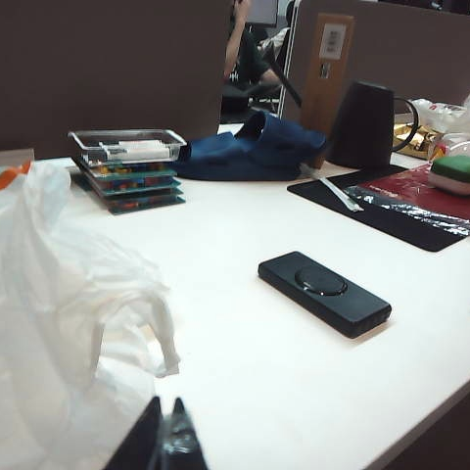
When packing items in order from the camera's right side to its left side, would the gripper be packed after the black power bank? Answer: Yes
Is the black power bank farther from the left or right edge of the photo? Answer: Left
